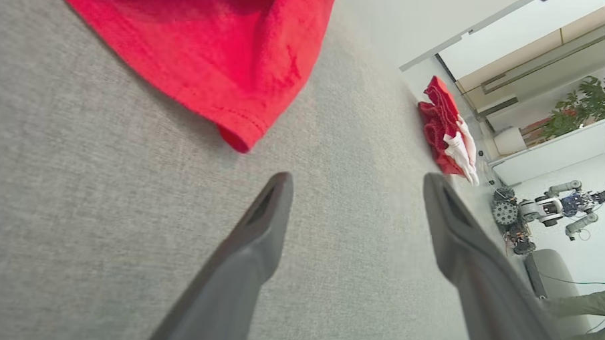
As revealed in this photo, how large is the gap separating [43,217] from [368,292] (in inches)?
8.69

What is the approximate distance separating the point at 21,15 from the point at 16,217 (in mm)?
78

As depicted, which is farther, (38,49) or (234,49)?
(234,49)

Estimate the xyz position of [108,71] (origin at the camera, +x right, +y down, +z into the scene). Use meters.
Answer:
(-0.086, -0.044, 0.155)

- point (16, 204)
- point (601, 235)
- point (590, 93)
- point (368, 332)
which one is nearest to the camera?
point (16, 204)

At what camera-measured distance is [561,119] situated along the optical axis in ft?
11.376

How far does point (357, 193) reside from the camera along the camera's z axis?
27.8 cm

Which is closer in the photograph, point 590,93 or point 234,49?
point 234,49

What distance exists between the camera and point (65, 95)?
14.1 cm

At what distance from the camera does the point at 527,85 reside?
129.77 inches

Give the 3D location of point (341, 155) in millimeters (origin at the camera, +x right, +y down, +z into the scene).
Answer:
(34, -12, 275)

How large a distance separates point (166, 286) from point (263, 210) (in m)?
0.092

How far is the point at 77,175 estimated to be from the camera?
0.140m

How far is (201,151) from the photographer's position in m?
0.180

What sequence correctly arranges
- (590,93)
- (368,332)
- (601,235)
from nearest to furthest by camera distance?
(368,332) → (601,235) → (590,93)

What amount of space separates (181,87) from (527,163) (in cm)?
358.1

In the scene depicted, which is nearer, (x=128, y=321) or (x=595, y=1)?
(x=128, y=321)

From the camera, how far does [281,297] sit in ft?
0.670

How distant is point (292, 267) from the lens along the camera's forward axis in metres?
0.212

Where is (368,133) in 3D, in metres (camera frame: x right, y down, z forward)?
(0.068, -0.036, 0.325)

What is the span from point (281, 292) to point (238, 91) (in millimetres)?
124

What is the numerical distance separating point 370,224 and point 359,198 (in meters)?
0.026

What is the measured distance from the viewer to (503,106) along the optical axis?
3562 millimetres
